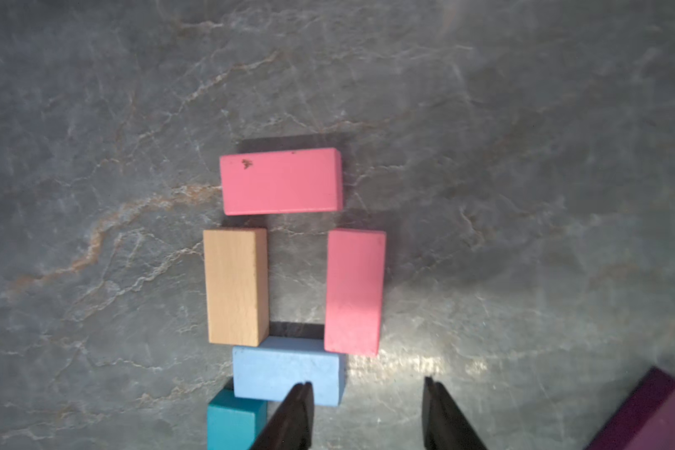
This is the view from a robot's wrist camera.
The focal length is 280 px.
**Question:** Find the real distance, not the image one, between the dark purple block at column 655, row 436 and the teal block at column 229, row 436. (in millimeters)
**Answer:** It's about 221mm.

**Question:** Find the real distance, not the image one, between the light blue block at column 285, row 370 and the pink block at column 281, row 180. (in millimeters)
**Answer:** It's about 95mm.

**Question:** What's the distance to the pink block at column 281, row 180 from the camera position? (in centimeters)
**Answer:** It's 14.1cm away.

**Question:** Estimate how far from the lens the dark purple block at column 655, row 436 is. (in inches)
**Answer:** Its depth is about 5.3in.

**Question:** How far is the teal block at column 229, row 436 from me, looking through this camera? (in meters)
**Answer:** Somewhere near 0.162m.

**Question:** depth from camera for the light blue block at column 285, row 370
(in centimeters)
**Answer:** It's roughly 15.3cm from the lens.

